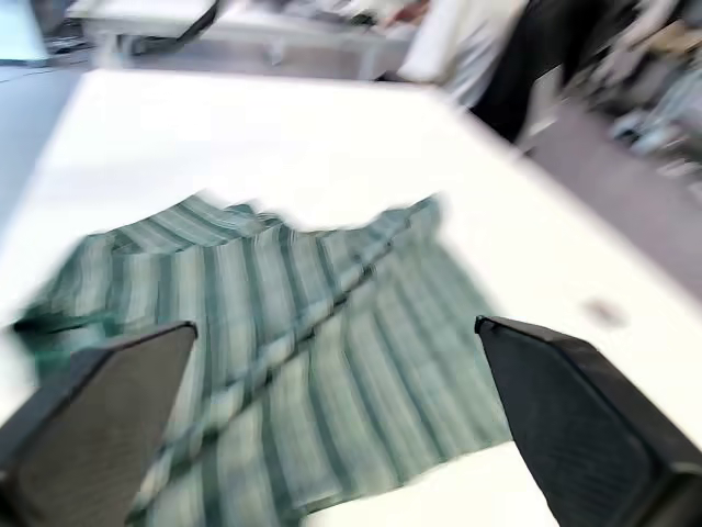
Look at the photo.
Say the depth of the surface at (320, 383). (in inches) 10.3 inches
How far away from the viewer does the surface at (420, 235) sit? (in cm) 40.8 centimeters
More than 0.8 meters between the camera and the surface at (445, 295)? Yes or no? no
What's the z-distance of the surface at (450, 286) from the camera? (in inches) 14.3 inches
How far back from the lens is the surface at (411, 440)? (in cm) 24.4 centimeters
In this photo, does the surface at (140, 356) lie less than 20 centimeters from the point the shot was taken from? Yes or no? yes
